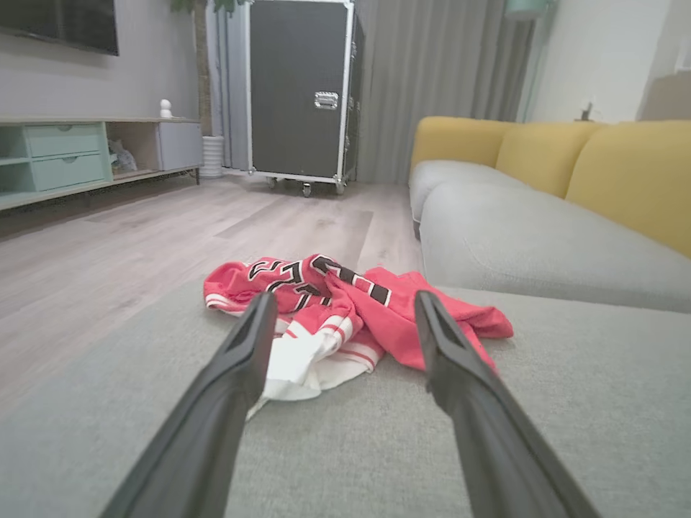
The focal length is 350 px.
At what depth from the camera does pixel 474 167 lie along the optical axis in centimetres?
231.7

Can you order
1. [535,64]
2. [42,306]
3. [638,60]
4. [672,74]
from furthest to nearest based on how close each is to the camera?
1. [535,64]
2. [638,60]
3. [672,74]
4. [42,306]

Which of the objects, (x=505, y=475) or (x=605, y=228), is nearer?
(x=505, y=475)

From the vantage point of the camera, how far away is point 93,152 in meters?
1.850

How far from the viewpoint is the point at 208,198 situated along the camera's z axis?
8.116 feet

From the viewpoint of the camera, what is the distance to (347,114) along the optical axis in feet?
8.417

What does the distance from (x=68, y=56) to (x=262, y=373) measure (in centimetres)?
275.9

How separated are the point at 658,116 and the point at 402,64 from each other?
238.5cm

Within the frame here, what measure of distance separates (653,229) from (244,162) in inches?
137.37

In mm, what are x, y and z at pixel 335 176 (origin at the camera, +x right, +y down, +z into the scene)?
(-70, -617, 2669)

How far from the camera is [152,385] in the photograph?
0.865 feet

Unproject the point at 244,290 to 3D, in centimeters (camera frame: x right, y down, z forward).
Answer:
(-10.2, 3.2, 35.5)

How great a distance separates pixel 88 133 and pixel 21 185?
42.3cm

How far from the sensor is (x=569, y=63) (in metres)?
2.378

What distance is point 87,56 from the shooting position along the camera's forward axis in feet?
6.915

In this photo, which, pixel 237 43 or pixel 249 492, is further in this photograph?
pixel 237 43

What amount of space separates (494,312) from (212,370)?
308 mm

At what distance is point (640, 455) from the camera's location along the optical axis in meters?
0.217

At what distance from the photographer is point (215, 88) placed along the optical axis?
3.460 m

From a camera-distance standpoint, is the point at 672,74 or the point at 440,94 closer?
the point at 672,74

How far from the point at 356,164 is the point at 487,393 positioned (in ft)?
11.974

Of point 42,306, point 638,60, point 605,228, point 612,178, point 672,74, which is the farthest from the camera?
point 638,60

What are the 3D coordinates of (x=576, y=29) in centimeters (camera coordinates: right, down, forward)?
(154.1, -153.4, 233.4)
